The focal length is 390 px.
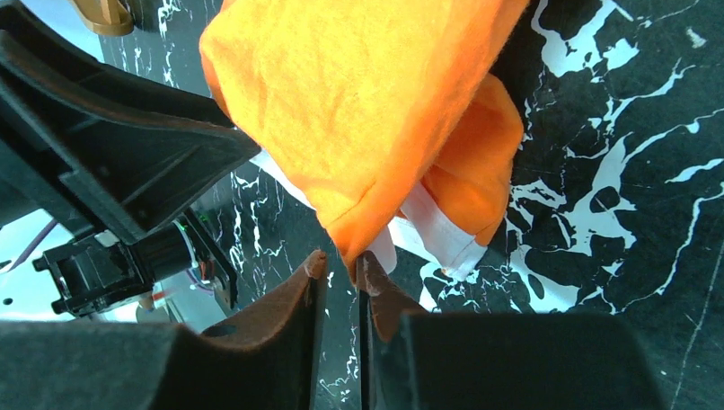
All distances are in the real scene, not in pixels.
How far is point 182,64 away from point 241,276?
213 mm

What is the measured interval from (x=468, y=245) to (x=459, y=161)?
3.4 centimetres

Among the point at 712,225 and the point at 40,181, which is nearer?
the point at 712,225

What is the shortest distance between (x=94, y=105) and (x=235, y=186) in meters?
0.17

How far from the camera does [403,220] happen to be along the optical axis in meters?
0.18

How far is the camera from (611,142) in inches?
4.41

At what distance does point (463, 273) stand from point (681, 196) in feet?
0.27

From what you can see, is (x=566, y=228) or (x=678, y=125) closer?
(x=678, y=125)

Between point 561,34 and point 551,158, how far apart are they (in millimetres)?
37

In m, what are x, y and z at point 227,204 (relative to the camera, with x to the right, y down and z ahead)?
(-0.126, 0.000, 0.365)

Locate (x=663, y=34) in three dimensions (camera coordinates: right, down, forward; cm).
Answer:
(7.4, -4.2, 9.6)

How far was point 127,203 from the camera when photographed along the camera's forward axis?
19.0cm

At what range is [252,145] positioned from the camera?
8.96 inches

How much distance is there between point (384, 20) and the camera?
0.379ft

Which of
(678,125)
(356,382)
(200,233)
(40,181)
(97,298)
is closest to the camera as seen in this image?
(678,125)

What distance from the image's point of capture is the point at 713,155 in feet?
0.32

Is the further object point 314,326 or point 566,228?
point 566,228

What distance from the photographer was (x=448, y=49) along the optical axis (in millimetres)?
105

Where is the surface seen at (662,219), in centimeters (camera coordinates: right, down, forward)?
(8.4, 0.4, 10.9)

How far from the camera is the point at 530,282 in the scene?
14.7 centimetres

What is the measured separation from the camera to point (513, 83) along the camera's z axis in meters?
0.13

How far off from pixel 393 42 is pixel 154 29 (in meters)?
0.34

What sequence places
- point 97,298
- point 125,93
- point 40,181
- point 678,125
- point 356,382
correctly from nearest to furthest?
point 678,125, point 40,181, point 125,93, point 356,382, point 97,298
